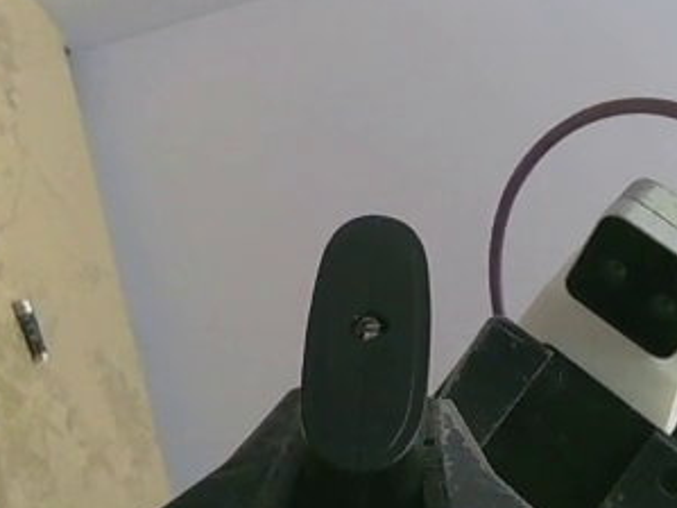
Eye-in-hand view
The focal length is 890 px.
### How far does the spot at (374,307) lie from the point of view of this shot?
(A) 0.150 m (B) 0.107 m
B

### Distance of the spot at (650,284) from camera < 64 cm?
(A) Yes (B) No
A

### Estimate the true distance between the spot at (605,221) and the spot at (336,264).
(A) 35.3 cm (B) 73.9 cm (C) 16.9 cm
C

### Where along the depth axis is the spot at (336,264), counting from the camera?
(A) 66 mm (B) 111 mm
B

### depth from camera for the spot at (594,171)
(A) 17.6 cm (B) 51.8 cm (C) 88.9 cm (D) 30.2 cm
C

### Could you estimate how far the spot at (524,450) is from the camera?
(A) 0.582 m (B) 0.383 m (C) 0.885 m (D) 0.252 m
D

